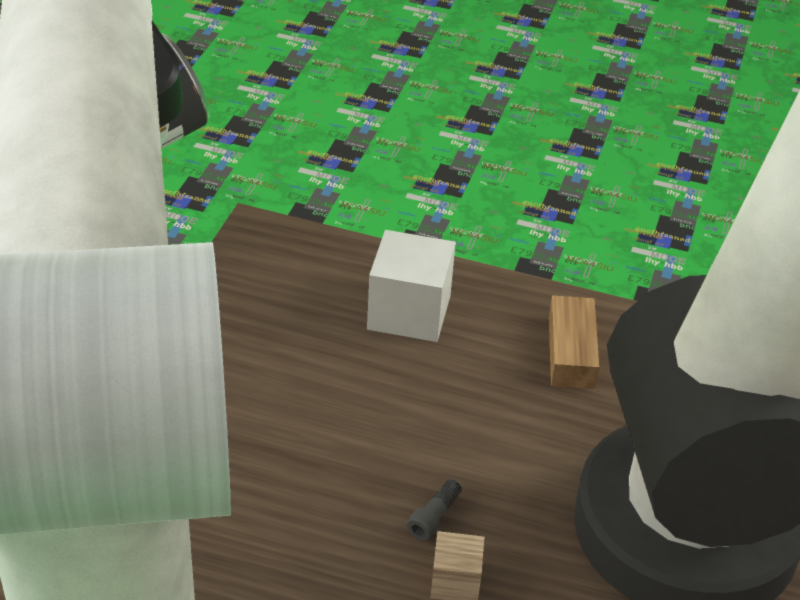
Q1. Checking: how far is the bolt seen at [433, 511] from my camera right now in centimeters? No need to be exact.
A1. 92 cm

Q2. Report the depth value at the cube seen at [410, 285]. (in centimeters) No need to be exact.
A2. 102 cm

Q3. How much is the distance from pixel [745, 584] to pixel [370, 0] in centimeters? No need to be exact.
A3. 239 cm

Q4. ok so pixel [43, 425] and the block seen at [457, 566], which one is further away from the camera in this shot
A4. the block seen at [457, 566]

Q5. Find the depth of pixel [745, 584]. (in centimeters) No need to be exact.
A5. 86 cm

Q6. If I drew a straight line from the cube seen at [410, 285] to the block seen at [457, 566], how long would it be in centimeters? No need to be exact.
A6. 23 cm

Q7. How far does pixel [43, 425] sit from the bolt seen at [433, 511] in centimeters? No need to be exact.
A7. 50 cm

